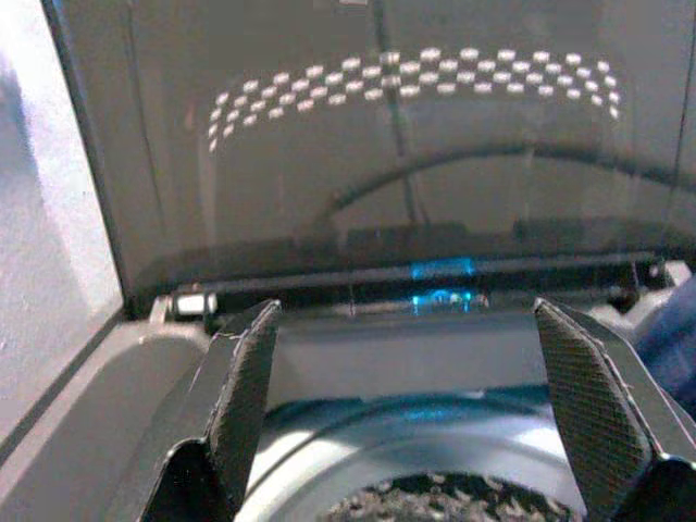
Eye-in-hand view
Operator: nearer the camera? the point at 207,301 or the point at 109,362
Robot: the point at 109,362
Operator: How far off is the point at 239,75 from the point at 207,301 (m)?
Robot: 0.159 metres
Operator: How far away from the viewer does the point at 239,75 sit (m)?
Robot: 0.285 metres
